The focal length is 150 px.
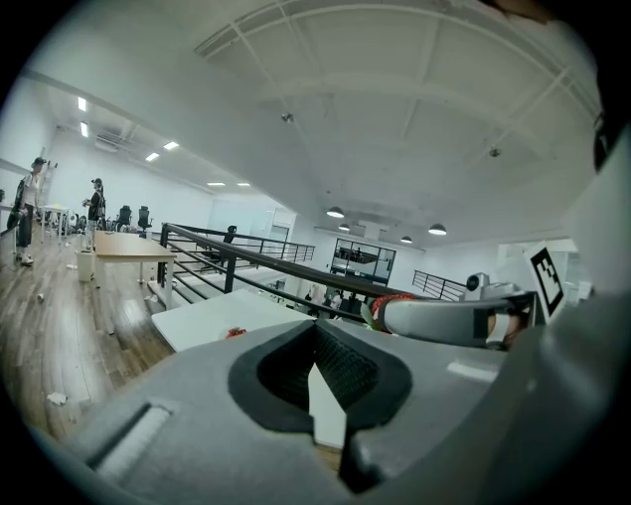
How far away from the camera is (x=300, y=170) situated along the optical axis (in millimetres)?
4475

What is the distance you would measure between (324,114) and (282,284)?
27.575 feet

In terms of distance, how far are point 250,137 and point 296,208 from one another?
123.47 inches

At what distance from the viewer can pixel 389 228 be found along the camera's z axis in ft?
22.063

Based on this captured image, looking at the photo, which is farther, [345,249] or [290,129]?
[345,249]

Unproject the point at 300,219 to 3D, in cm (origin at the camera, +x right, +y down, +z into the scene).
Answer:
(-66.5, -148.8, 654.7)

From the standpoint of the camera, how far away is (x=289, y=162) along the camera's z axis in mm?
3805

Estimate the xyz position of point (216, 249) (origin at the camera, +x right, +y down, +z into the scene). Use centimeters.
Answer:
(-89.4, -2.6, 120.4)

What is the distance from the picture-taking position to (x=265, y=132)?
8.499 ft

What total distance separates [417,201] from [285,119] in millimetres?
5108

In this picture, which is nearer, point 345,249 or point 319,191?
point 319,191

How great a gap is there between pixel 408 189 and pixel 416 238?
348.1 centimetres

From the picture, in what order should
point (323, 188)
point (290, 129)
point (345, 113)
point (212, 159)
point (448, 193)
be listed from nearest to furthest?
point (212, 159) → point (345, 113) → point (290, 129) → point (448, 193) → point (323, 188)

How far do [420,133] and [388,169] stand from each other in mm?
1466

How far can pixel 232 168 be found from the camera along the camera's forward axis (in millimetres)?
2359

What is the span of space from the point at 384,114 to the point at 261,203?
538.0 cm

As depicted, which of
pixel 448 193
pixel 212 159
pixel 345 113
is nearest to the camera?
pixel 212 159

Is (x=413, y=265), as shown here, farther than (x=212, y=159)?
Yes

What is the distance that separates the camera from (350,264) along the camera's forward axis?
775.6cm

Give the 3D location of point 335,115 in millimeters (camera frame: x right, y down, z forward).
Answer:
(424, -2825, 2420)

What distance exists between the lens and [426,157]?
9.132 feet

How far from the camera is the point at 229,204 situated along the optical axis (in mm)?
5975

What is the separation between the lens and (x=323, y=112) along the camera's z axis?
92.66 inches
